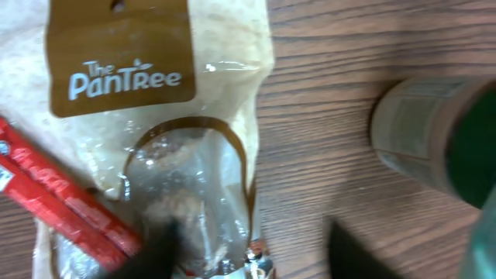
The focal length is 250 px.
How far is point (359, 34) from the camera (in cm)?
15.9
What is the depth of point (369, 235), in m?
0.197
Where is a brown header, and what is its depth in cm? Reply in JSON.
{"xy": [119, 53], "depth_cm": 12.1}
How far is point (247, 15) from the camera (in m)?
0.133
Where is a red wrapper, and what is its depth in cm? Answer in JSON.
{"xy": [19, 151], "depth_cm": 11.8}
